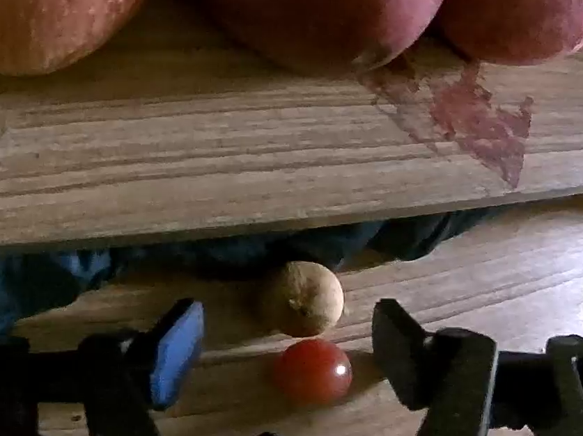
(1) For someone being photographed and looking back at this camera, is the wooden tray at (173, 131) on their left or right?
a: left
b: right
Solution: b
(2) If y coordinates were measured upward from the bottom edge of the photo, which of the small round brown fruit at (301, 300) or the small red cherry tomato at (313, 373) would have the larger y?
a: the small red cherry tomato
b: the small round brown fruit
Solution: b
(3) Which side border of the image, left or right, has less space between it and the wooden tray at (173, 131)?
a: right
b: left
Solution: b
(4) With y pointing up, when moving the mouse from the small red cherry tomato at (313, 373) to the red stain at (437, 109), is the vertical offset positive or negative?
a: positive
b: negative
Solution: a
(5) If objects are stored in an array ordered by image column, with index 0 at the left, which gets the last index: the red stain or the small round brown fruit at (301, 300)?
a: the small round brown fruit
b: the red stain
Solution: b
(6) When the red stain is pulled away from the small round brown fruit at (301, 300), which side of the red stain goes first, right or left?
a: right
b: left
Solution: a
